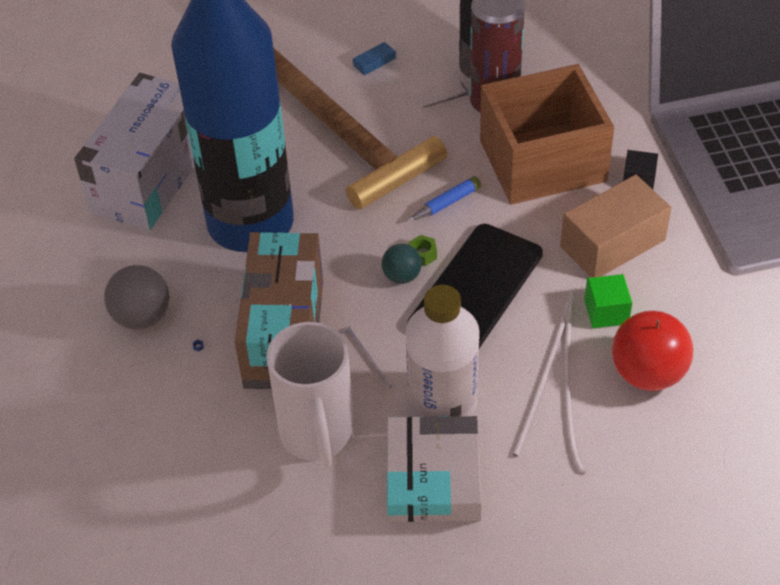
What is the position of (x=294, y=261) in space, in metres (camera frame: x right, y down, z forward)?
(-0.087, -0.028, 1.281)

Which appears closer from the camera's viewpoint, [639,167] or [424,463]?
[424,463]

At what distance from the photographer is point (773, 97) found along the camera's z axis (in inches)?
58.28

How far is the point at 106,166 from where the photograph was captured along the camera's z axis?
53.20 inches

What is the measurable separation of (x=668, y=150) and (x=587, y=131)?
4.80 inches

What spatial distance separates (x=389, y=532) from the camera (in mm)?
1183

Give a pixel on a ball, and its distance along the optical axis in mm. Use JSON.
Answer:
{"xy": [136, 296], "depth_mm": 1283}

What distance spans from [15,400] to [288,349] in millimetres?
270

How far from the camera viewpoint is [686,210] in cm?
140.0

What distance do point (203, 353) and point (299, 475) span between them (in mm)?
164

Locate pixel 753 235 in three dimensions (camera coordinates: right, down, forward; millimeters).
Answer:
(351, -55, 1362)

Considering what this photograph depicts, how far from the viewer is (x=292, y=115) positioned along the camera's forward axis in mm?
1502

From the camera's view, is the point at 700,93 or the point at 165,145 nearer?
the point at 165,145

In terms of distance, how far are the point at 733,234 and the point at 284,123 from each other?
479mm

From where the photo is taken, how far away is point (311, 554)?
3.845ft

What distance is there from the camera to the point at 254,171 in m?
1.300

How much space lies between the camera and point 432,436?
1208 mm

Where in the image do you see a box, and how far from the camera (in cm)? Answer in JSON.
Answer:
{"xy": [615, 227], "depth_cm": 132.4}

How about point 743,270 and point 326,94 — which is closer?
point 743,270
